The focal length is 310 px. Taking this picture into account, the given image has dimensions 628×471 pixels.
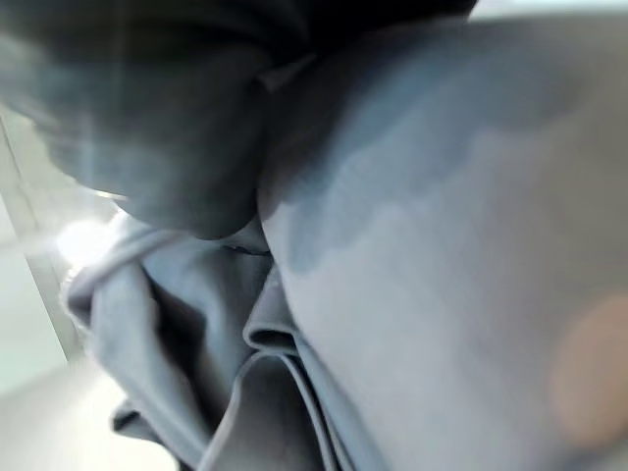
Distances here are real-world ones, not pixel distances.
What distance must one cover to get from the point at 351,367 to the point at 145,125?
0.068 m

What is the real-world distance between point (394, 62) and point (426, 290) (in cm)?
5.0

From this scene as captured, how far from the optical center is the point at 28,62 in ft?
0.164

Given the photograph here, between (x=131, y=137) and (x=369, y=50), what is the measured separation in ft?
0.185

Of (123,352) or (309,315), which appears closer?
(309,315)

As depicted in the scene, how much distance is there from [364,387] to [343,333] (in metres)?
0.013

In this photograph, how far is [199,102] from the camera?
2.44 inches

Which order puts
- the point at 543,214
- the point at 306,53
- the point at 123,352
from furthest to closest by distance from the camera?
the point at 123,352
the point at 306,53
the point at 543,214

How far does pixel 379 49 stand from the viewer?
0.234ft

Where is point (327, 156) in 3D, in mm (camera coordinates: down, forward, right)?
(-21, 70, 6)

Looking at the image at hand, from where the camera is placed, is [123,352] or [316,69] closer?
[316,69]

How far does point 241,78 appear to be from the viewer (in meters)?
0.066

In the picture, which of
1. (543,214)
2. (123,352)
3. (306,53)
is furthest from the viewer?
(123,352)

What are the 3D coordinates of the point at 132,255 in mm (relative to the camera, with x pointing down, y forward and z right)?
(2, 109, -58)

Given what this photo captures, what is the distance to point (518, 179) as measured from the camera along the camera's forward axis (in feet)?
0.178

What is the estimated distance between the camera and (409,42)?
68mm

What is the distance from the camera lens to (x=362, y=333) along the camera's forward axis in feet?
0.224

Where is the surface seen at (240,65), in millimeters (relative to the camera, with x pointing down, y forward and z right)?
(-37, 63, -12)

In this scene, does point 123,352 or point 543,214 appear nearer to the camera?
point 543,214

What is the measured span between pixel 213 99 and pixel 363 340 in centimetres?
6.0

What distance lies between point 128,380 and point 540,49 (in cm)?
13.8

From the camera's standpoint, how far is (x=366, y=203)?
0.209 ft

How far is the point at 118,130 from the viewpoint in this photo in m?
0.063
